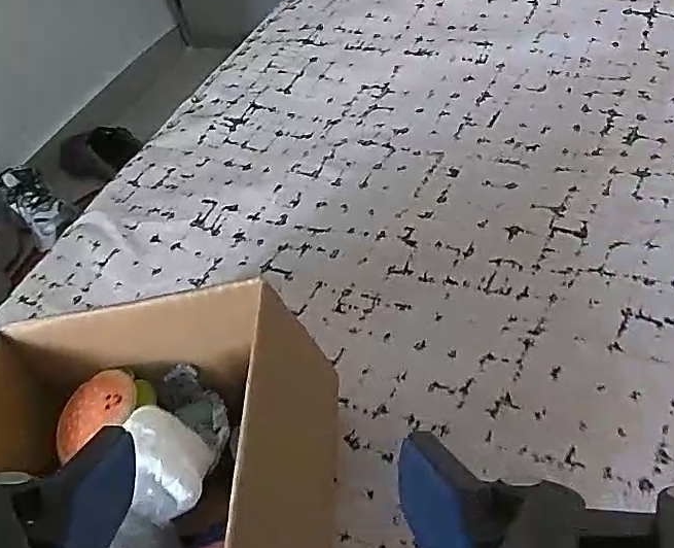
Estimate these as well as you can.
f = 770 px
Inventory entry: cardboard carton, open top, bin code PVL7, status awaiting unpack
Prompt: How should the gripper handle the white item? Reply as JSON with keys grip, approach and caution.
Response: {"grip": "gentle pinch", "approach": "from above, through the open top of the box", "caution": "looks soft and plastic-wrapped, so avoid squeezing hard or snagging its neighbours"}

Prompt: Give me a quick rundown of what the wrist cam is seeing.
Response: An open cardboard box holding a few items, including a round orange thing and a white plastic-looking bundle, sits on a pale fabric surface with a dark broken-line pattern, probably a bed. The gripper's jaws show along the bottom edge. Shoes are on the floor at the left, near the wall.

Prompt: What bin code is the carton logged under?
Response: The carton is logged under bin code PVL7.

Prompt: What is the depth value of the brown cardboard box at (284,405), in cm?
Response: 30.0 cm

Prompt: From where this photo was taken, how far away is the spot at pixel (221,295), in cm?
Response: 32.6 cm

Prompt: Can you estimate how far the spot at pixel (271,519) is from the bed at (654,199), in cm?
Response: 27.4 cm

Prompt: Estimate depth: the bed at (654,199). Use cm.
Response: 40.1 cm

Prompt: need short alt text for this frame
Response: Gripper over an open box on patterned fabric

